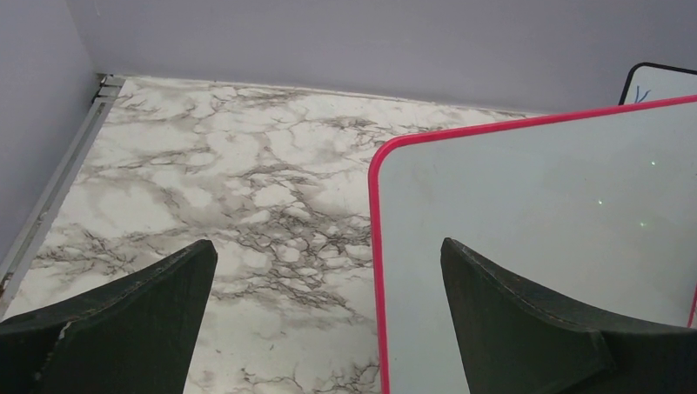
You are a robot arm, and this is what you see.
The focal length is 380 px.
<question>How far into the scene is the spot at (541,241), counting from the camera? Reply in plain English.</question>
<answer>Around 0.321 metres.</answer>
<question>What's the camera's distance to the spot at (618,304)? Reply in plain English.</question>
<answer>Approximately 0.391 metres.</answer>
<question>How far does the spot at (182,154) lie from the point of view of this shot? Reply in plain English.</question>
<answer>0.554 metres.</answer>
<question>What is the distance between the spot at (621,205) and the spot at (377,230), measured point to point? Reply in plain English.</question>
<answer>They're about 0.256 metres apart.</answer>
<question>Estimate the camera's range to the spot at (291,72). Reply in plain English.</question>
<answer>Around 0.690 metres.</answer>
